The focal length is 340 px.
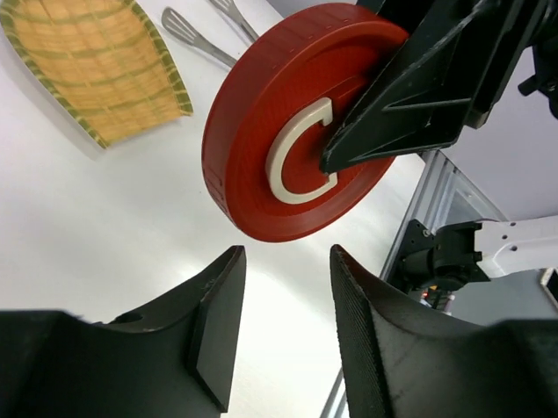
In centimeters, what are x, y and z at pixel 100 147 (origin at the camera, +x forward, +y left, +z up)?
(41.6, 21.6, 7.4)

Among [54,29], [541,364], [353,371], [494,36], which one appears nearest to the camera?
[541,364]

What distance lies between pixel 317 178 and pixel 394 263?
18.24 inches

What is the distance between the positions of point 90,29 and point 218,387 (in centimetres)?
50.2

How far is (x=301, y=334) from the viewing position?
467 millimetres

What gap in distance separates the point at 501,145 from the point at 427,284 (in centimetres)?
35.1

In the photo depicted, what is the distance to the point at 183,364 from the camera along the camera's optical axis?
0.229ft

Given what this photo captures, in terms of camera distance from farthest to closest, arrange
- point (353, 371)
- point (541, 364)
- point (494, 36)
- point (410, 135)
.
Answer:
point (410, 135)
point (494, 36)
point (353, 371)
point (541, 364)

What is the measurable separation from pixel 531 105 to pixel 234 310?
0.69m

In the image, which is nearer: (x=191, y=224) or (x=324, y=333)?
(x=191, y=224)

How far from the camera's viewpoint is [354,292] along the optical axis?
0.318 feet

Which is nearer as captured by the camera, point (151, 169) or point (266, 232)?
point (266, 232)

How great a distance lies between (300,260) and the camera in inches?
19.74

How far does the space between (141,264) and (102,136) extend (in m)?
0.15

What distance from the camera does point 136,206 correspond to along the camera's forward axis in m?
0.41

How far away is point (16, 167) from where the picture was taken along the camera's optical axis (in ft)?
1.21

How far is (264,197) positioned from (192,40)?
459 mm

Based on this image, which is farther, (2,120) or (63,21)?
(63,21)

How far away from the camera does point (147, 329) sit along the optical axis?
6.0 centimetres

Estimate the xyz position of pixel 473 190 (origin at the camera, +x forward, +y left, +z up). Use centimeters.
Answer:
(76.8, -44.0, 4.1)

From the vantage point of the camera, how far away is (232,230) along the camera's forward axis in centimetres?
46.6

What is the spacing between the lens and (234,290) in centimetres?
12.6

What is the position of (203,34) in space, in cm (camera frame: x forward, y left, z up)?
(54.3, 12.0, 27.7)
